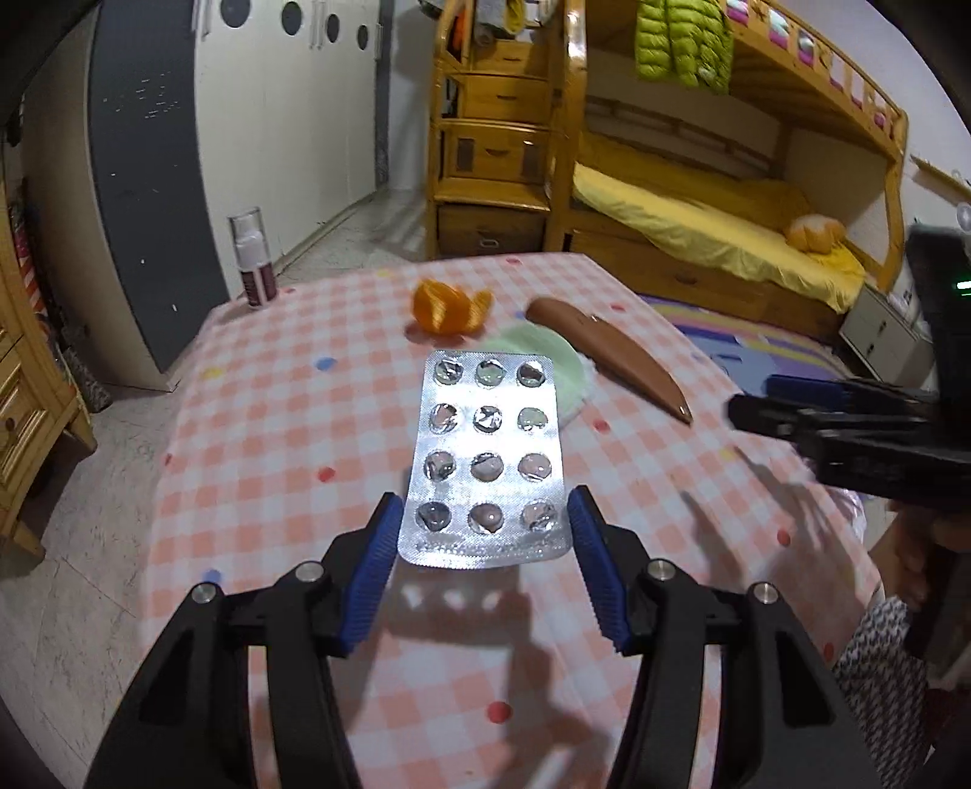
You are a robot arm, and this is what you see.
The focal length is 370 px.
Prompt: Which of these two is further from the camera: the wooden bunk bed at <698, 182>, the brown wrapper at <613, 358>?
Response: The wooden bunk bed.

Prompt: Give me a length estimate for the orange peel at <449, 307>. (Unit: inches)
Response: 2.2 inches.

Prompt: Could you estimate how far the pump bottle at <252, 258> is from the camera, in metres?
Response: 0.270 metres.

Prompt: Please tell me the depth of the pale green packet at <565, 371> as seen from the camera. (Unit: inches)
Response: 9.5 inches.

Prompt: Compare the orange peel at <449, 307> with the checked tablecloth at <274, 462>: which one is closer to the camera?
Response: The checked tablecloth.

